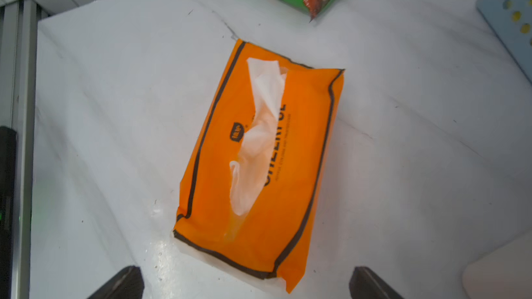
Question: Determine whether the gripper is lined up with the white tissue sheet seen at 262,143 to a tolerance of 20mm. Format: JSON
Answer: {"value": false}

